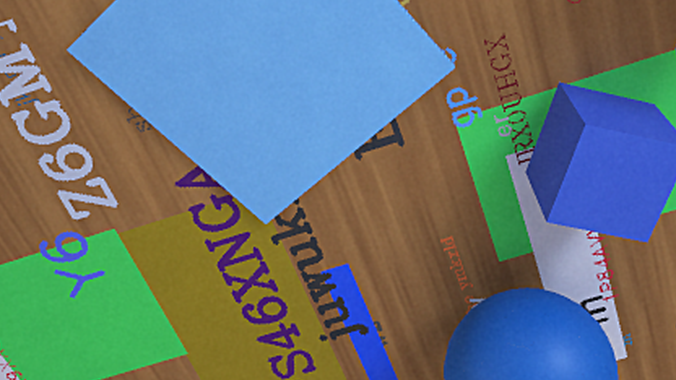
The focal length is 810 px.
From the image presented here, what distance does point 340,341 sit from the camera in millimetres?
296

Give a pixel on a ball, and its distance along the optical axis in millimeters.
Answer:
[530, 375], 239 millimeters

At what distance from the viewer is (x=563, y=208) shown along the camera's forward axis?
0.760 ft

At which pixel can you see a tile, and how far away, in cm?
(262,51), 24.1 cm

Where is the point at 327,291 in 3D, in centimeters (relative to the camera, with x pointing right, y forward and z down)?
(-0.4, 28.5, 3.6)

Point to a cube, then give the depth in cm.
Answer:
(605, 163), 22.5 cm

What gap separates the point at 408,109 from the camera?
0.252m

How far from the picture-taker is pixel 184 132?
25.4 cm

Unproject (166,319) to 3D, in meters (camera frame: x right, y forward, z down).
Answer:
(-0.060, 0.291, 0.046)

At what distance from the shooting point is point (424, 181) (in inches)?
10.40

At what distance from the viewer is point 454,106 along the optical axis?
25.1cm

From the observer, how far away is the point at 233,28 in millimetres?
238

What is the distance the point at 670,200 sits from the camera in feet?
0.875
